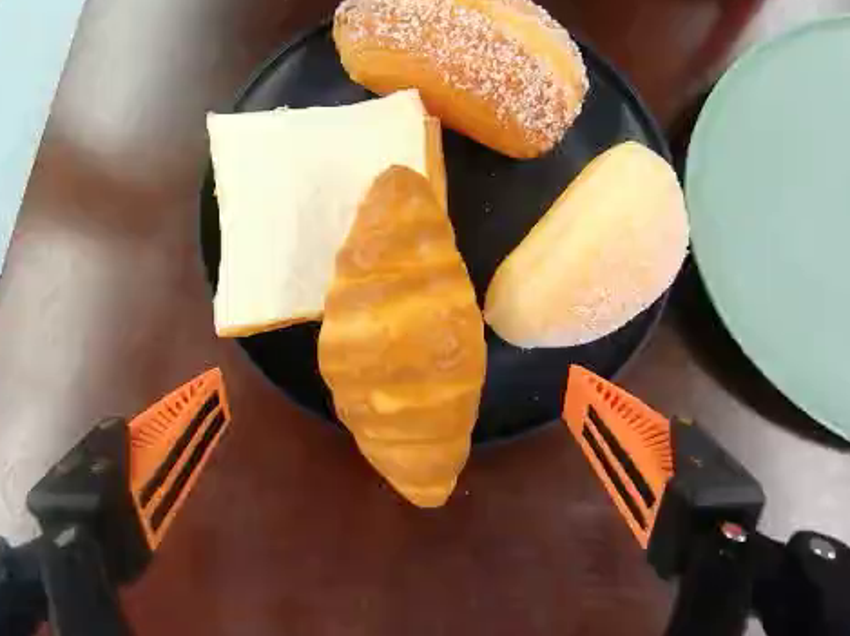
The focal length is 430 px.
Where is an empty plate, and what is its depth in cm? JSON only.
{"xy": [841, 240], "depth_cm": 23.4}
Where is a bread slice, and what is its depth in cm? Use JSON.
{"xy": [280, 211], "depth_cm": 20.9}
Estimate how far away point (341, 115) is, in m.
0.22
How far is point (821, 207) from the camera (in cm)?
23.7
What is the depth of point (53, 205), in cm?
25.6
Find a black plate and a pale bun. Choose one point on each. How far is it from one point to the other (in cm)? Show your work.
Black plate: at (631, 118), depth: about 24.6 cm
Pale bun: at (597, 247), depth: about 18.6 cm
Offset in the image plane: about 9.3 cm
Depth offset = 24.6 - 18.6 = 6.0 cm
Total distance = sqrt(offset in the image plane^2 + depth offset^2) = sqrt(9.3^2 + 6.0^2) = 11.1 cm
